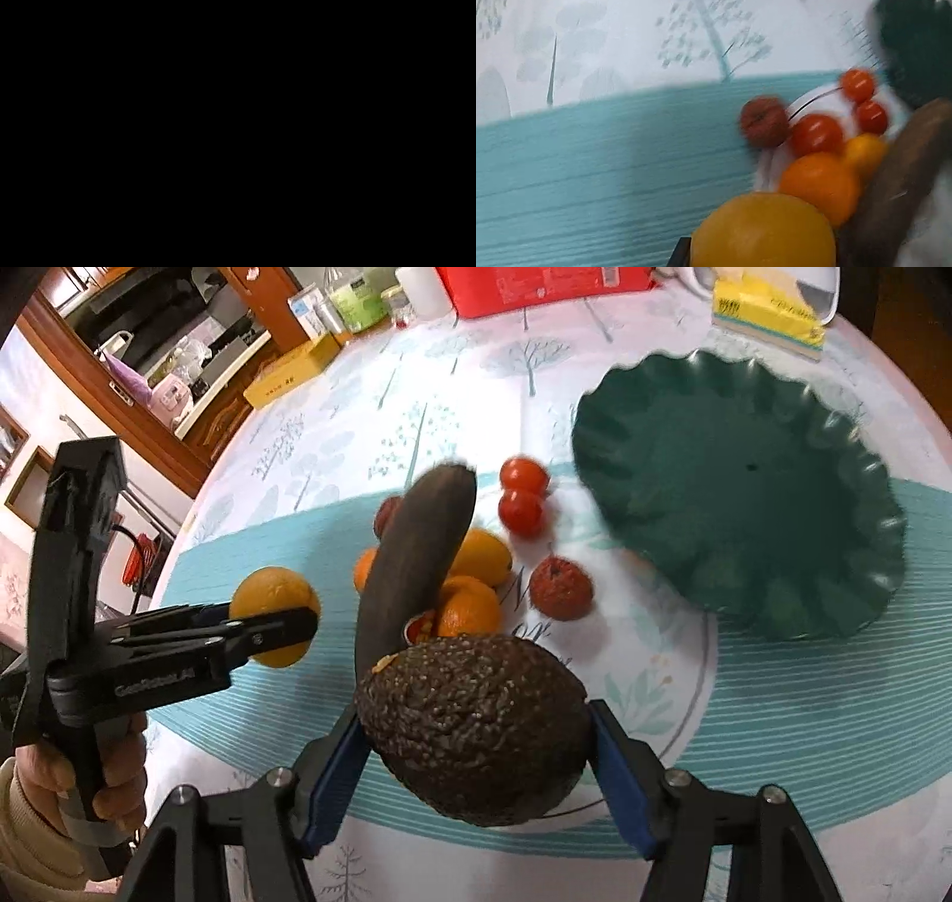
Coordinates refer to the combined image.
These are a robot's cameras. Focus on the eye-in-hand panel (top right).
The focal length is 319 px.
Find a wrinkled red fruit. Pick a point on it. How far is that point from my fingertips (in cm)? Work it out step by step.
Where the fingertips would meet: at (754, 248), depth ≈ 13.1 cm
Wrinkled red fruit: at (763, 127), depth ≈ 18.1 cm
Ahead = object depth - fingertip depth = 18.1 - 13.1 = 5.0 cm
Right of the fingertips ≈ 0.5 cm
Down from the fingertips ≈ -5.7 cm
Straight-line distance = sqrt(ahead^2 + right^2 + down^2) = sqrt(5.0^2 + 0.5^2 + (-5.7)^2) = 7.6 cm
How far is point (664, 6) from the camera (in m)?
0.231
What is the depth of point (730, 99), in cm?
21.1
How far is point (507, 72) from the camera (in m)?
0.180
